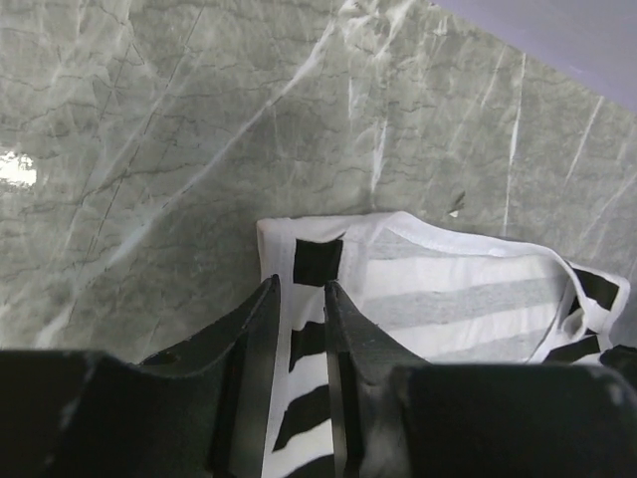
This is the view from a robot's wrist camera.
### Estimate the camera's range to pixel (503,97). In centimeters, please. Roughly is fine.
21 centimeters from the camera.

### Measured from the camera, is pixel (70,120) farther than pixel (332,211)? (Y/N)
N.

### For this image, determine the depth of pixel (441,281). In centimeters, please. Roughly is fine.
About 21 centimeters from the camera.

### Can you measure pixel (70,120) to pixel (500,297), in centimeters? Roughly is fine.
It's about 24 centimeters.

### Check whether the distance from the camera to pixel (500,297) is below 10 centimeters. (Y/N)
N.

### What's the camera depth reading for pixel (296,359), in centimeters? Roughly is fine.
The depth is 17 centimeters.

